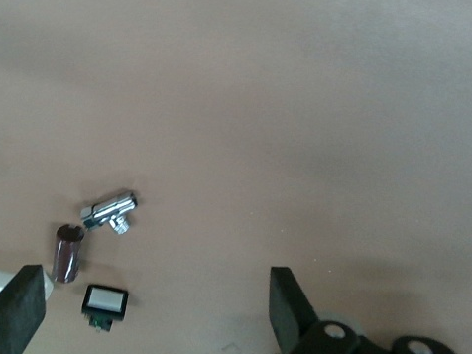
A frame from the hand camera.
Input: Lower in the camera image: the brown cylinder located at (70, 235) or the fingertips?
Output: the fingertips
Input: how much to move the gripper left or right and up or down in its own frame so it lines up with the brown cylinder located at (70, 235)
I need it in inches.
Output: 4.3 to the left and 2.3 down
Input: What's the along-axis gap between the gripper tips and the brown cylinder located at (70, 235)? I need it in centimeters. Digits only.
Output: 24.4
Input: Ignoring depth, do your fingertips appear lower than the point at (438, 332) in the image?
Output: no
